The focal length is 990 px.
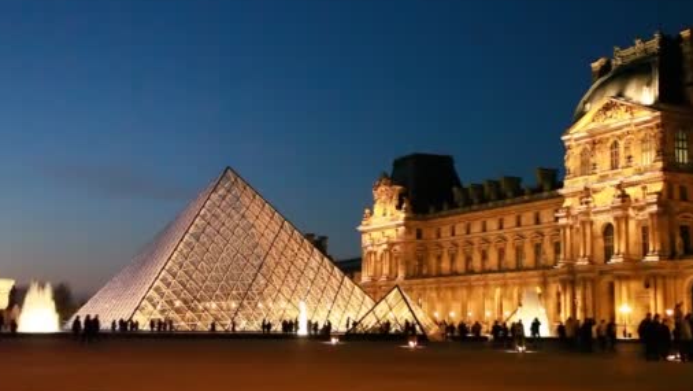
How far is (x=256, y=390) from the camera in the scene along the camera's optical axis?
10.8 m

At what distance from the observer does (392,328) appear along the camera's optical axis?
3674cm

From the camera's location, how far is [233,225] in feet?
132

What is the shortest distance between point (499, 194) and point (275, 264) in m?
28.4

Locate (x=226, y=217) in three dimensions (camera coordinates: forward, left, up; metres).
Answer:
(40.45, 4.89, -0.89)

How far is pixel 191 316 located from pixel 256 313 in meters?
2.54

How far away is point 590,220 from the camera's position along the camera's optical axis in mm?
50202

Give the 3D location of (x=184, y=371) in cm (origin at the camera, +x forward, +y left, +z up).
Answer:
(1399, 229, -247)

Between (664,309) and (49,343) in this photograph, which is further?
(664,309)

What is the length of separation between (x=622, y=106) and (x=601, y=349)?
76.1ft

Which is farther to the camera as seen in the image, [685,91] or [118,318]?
[685,91]

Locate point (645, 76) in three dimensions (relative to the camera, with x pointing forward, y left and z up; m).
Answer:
(49.03, -14.68, 5.85)

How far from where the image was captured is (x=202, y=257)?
38.5 metres

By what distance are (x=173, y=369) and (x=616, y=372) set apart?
22.5ft

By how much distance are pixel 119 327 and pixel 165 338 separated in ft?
14.2

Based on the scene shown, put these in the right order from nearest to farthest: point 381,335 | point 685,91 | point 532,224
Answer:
point 381,335, point 685,91, point 532,224

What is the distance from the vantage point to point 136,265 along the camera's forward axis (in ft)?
135

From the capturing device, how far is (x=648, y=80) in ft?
160

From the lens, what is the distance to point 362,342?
31.9m

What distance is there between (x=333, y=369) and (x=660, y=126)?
35540mm

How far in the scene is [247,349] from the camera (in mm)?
23443

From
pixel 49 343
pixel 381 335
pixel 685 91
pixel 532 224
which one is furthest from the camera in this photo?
pixel 532 224

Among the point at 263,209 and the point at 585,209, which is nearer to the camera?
the point at 263,209
